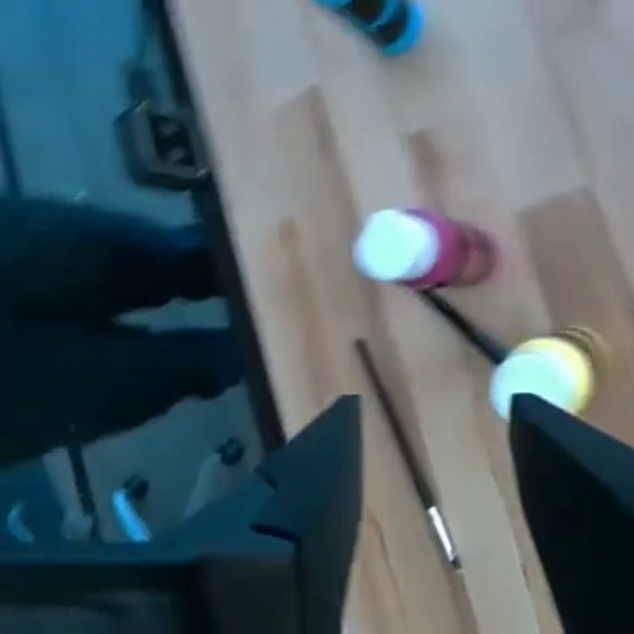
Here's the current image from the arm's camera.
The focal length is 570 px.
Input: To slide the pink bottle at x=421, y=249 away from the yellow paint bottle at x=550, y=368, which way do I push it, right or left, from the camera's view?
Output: left
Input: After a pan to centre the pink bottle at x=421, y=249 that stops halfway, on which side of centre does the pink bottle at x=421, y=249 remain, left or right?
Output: right
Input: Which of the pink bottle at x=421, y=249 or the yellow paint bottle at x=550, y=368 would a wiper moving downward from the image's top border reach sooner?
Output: the pink bottle
